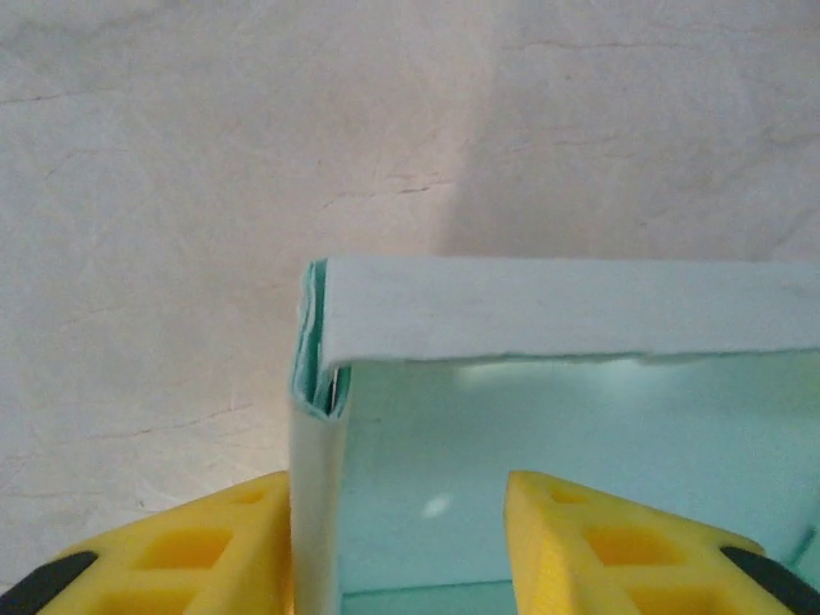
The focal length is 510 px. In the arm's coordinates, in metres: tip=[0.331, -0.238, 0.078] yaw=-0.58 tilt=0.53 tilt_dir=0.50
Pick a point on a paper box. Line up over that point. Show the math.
Paper box: at (405, 481)
Spot straight below the gripper: (352, 430)
Gap right in the picture ≈ 0.011 m
Gap up in the picture ≈ -0.012 m
Picture right, in the arm's axes = (cos(yaw), sin(yaw)) = (cos(-0.58), sin(-0.58)) = (0.836, -0.548)
Picture up, in the arm's axes = (-sin(yaw), cos(yaw)) = (0.548, 0.836)
Move = gap right · picture right + gap up · picture up = 0.011 · (0.836, -0.548) + (-0.012) · (0.548, 0.836) = (0.003, -0.016) m
New position = tip + move = (0.331, -0.238) + (0.003, -0.016) = (0.334, -0.254) m
Length of the move = √(0.003² + (-0.016)²) = 0.016 m
Lined up to begin with (within 0.02 m)? 0.016 < 0.02, so yes
